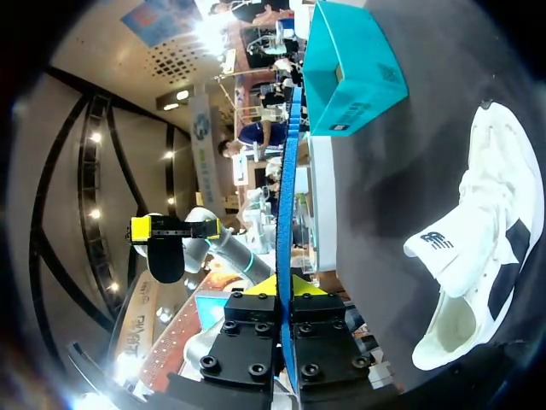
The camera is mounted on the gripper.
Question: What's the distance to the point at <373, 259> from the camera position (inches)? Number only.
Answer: 18.8

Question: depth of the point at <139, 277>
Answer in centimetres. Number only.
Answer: 416.5

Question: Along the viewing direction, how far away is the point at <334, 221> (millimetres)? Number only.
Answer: 1300

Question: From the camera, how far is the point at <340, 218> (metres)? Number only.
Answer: 0.781

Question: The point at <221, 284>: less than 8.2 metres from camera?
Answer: yes

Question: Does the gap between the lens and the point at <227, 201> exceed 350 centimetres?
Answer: yes

